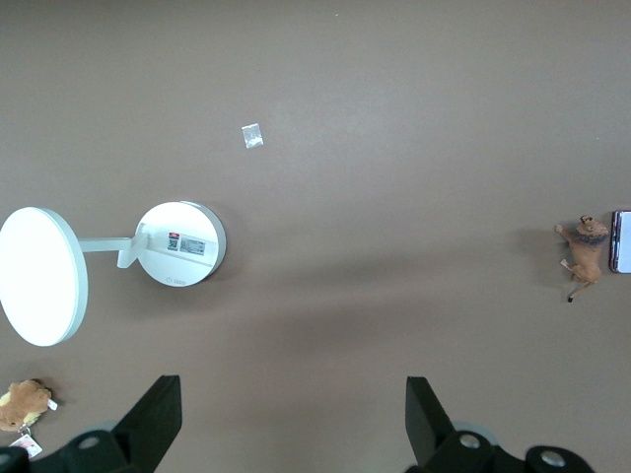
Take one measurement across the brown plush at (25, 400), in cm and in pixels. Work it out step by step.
Actual span: about 6.8 cm
Edges: (25, 380), (25, 426)
Span in the image = 426 - 380 = 46 px
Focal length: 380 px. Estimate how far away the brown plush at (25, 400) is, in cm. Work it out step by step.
Depth = focal length * actual span / span in the image = 380 * 6.8 / 46 = 56.2 cm
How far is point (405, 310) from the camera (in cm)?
55.1
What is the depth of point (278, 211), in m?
0.54
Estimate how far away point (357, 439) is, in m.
0.58
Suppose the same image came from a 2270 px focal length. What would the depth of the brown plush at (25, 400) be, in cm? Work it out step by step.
Depth = focal length * actual span / span in the image = 2270 * 6.8 / 46 = 335.6 cm
